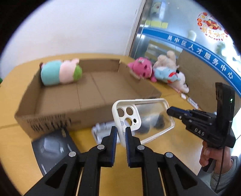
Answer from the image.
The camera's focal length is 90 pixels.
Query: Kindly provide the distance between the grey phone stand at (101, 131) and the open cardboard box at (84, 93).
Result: 17.5 cm
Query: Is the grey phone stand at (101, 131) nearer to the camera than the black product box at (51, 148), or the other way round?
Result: The black product box
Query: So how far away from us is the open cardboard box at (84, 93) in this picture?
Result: 32.4 cm
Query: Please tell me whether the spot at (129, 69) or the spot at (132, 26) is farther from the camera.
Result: The spot at (132, 26)
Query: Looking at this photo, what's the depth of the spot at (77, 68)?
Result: 31.8 cm
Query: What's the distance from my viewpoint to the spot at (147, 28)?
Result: 76.3 cm
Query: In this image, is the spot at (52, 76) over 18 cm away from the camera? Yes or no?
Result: Yes
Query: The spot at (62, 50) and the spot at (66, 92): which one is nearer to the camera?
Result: The spot at (66, 92)
